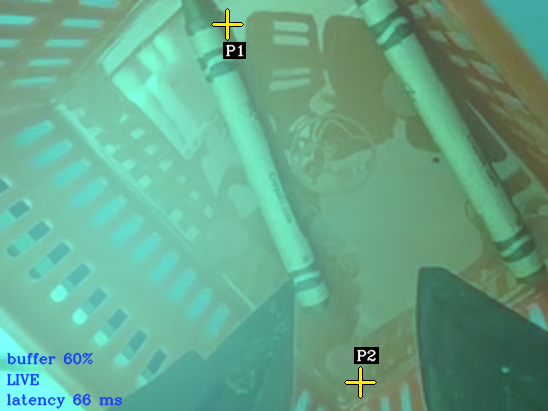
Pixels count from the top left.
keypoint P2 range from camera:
18.9 cm
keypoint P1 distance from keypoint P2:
10.8 cm
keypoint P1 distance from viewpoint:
15.9 cm
